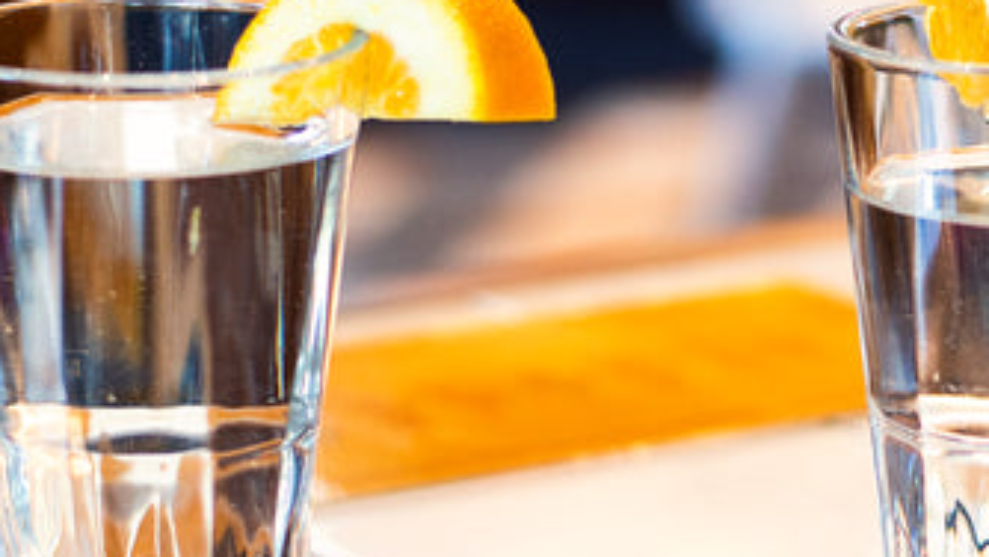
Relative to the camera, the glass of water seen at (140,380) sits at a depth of 90.2 centimetres.
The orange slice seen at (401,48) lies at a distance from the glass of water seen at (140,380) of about 7.5 centimetres.
